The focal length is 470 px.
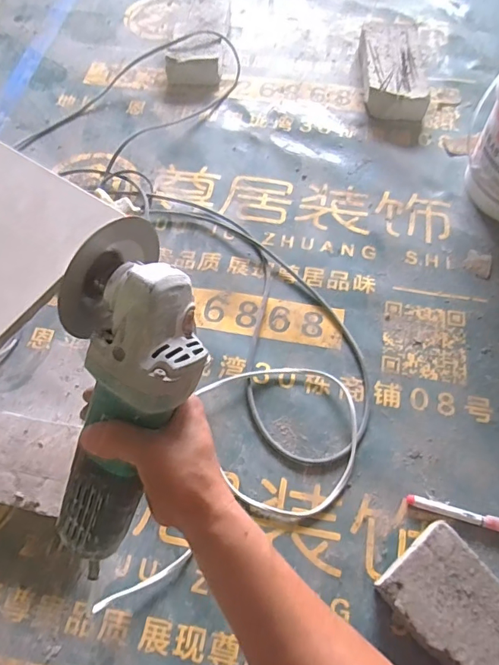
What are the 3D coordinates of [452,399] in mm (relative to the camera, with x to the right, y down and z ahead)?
(271, 90, 621)

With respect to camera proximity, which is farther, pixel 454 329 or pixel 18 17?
pixel 18 17

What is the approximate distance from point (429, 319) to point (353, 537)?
1.044 feet

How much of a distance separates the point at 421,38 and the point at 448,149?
292 millimetres

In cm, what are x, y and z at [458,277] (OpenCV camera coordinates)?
(31.4, -8.2, 69.8)

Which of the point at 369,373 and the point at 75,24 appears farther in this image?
the point at 75,24

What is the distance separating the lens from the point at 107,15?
1.02 m

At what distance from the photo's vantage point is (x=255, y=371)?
639 millimetres

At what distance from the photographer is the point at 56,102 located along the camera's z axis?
2.925ft

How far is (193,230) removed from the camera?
751mm

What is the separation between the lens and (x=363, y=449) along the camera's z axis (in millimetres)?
591

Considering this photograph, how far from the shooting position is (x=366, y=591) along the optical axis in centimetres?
52.7

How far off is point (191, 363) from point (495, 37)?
1.02m

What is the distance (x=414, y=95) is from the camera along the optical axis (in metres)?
0.80

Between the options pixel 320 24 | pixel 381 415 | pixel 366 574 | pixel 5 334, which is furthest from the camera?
pixel 320 24

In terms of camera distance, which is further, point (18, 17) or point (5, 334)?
point (18, 17)

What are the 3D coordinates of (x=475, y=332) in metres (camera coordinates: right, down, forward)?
(0.319, 0.000, 0.658)

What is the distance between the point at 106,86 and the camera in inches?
35.76

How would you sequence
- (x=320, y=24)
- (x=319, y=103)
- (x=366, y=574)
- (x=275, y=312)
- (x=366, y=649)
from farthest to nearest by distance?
(x=320, y=24), (x=319, y=103), (x=275, y=312), (x=366, y=574), (x=366, y=649)

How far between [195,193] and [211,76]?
0.28 metres

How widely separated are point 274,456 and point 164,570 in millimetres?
184

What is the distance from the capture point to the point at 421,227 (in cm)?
74.0

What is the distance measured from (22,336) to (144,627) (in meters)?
0.42
